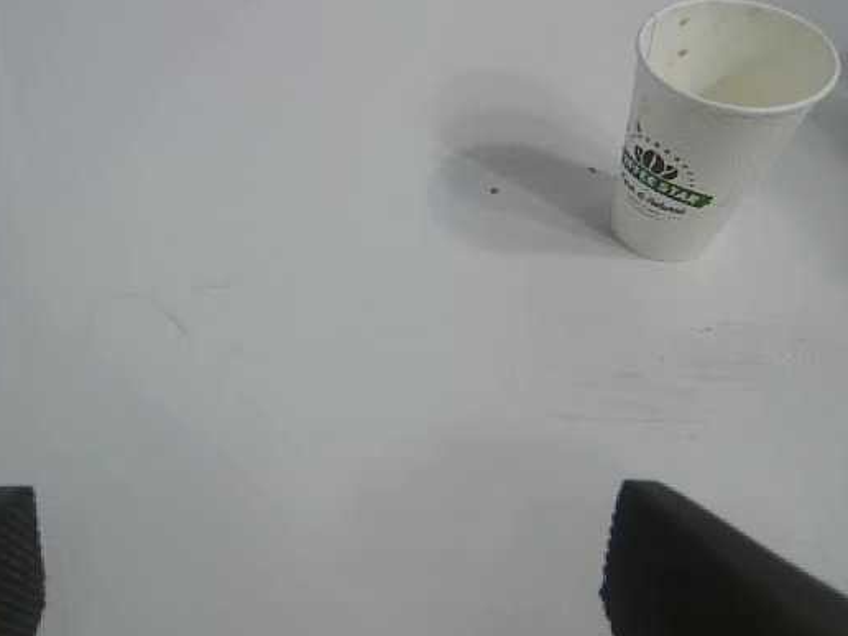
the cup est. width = 0.077 m
